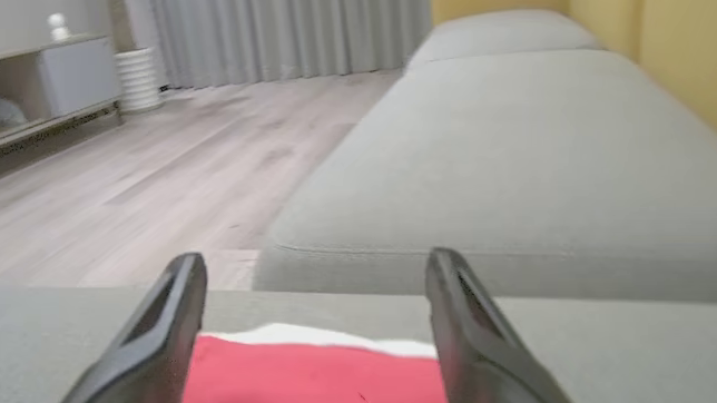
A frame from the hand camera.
In the real scene, pixel (208, 7) and pixel (120, 52) are separated by 0.819 meters, point to point.
Of pixel (683, 70) and pixel (208, 7), nearest the camera position is pixel (683, 70).
Judging by eye, pixel (120, 52) is 3.160 meters from the camera.
Checking pixel (715, 41) against pixel (541, 71), the farther from the camera turns out to be pixel (541, 71).
